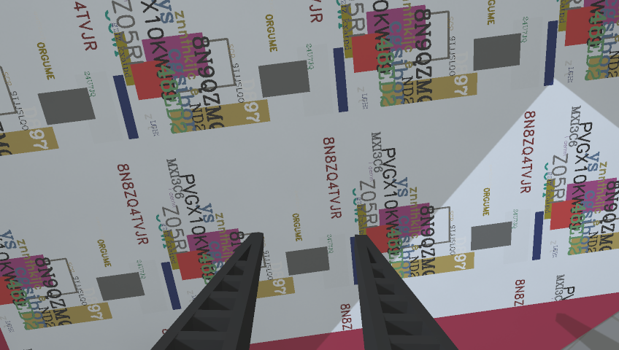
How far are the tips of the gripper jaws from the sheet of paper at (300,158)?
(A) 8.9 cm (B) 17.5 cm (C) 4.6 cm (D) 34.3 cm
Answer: (A)
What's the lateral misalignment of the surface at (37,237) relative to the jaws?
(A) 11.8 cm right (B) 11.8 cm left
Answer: (B)
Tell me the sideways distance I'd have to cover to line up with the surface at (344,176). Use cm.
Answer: 1.5 cm right.
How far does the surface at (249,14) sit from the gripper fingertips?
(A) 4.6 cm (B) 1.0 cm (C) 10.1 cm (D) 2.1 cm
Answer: (C)
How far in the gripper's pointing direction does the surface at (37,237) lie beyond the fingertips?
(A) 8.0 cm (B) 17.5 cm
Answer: (A)
